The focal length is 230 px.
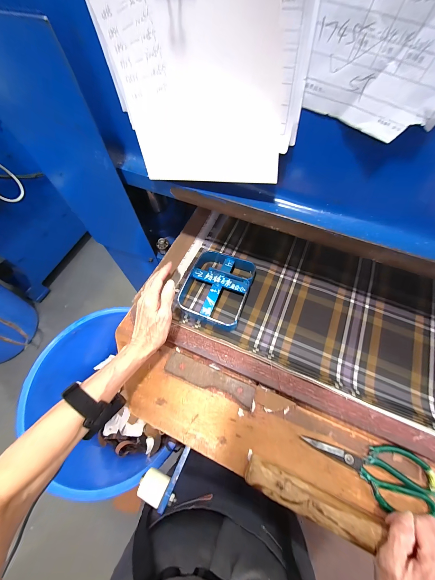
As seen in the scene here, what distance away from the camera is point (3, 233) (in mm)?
1227

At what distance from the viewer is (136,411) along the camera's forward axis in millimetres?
376

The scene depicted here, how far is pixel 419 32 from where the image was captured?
6.24 inches

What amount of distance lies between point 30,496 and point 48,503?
108.2 centimetres

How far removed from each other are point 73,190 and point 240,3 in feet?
4.892

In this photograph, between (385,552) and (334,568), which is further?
(334,568)

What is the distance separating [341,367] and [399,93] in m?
0.345

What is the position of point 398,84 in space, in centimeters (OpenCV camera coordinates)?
(14.4, -16.4, 18.1)

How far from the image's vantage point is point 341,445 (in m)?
0.345

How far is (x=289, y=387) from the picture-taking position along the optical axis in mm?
363

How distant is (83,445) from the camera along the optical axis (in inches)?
34.95

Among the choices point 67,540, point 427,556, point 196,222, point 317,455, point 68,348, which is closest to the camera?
point 427,556

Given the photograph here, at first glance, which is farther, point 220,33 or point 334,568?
point 334,568

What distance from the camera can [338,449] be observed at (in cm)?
33.5

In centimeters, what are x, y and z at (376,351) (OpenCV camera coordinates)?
(26.6, 10.3, 38.0)

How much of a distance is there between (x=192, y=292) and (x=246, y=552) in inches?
15.54

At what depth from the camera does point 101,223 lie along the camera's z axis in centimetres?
144.1

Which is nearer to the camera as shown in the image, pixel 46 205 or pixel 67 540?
pixel 67 540

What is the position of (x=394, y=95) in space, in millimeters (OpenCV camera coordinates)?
(145, -160, 187)

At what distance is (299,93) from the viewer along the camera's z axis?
20.8cm

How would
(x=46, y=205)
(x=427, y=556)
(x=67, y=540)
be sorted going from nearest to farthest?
(x=427, y=556) < (x=67, y=540) < (x=46, y=205)

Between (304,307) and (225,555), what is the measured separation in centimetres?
37.8

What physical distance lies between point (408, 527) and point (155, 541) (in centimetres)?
33.7
